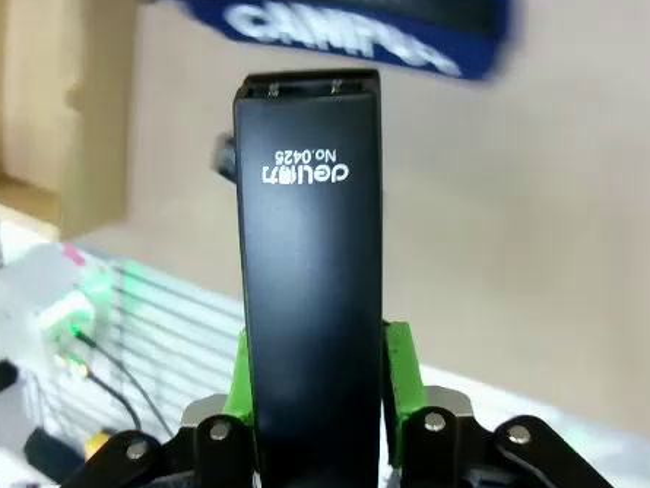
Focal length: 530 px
How far back is the surface at column 428, row 215 relative to the surface at column 269, row 127, as seen by the camera in mm?
277
Which is the more distant of the surface at column 506, row 84 and the surface at column 105, row 354?
surface at column 105, row 354
Depth estimate for the surface at column 441, row 181, please. Report lengths in mm.
363
am i right that the surface at column 121, row 56 is further from camera than the surface at column 282, row 216
yes
Length of the straight line joining the surface at column 105, row 354 and the surface at column 441, row 181 in mm?
576
